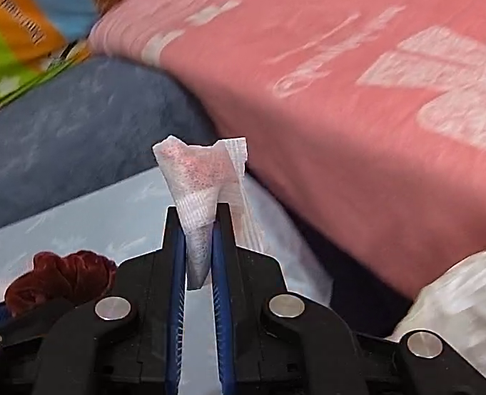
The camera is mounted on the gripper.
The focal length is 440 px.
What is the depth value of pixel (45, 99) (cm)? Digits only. 95.6
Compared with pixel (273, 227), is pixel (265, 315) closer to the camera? Yes.
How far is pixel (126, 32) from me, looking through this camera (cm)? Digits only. 96.8
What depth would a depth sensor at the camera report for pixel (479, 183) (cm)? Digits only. 38.0
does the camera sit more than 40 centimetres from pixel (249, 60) Yes.
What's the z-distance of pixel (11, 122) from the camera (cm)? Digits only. 91.3
